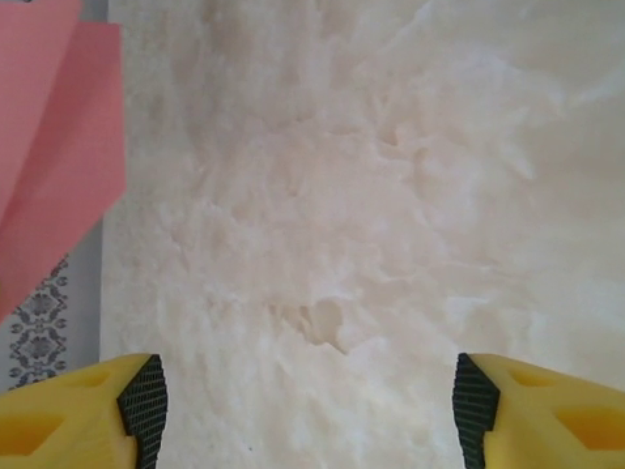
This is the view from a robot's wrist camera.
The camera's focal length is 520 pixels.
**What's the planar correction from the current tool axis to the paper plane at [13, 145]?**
left by 145 millimeters, then down by 20 millimeters

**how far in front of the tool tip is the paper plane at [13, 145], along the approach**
168 millimeters

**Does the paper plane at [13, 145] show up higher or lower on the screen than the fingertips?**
higher

